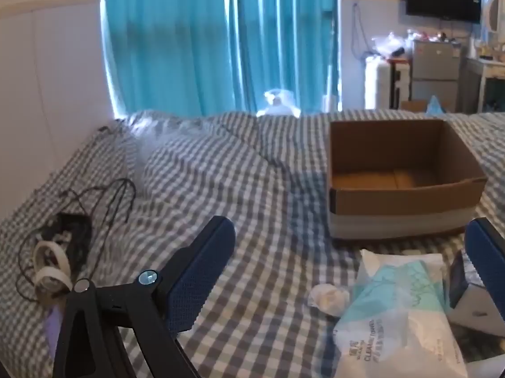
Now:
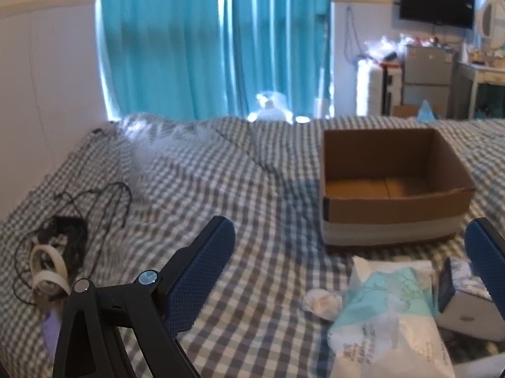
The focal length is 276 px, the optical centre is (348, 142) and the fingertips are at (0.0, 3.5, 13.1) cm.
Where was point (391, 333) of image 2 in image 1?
[400, 329]
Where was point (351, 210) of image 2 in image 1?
[358, 201]
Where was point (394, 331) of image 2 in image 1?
[404, 328]
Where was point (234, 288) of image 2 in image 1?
[236, 283]
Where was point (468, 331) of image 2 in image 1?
[481, 327]
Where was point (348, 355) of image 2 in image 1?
[354, 353]
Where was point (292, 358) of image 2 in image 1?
[296, 356]
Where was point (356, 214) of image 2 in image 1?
[365, 206]
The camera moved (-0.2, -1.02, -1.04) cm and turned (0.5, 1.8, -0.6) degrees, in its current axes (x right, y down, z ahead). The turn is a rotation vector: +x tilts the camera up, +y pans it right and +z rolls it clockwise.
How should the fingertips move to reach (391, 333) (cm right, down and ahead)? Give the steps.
Match in image 1: (400, 329)
Lens distortion: too large to triangulate
Depth ≈ 18.2 cm
Right of the camera ≈ 3.5 cm
Down from the camera ≈ 15.5 cm
From the fingertips = (right, down, depth) - fingertips = (3.5, 15.5, 18.2) - (0.0, 3.5, 13.1) = (3.5, 12.0, 5.1) cm
Between the fingers? no
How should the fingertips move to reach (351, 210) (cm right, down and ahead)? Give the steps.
Match in image 1: (358, 201)
Lens distortion: small
Corrected for the turn = (358, 201) rotated by (-0.5, -1.8, 0.6) degrees = (349, 204)
Shift in y = 204 - 210 = -6 px, too small to triangulate
Depth ≈ 33.8 cm
Right of the camera ≈ 0.3 cm
Down from the camera ≈ 8.5 cm
From the fingertips = (right, down, depth) - fingertips = (0.3, 8.5, 33.8) - (0.0, 3.5, 13.1) = (0.3, 5.0, 20.7) cm
Between the fingers? no
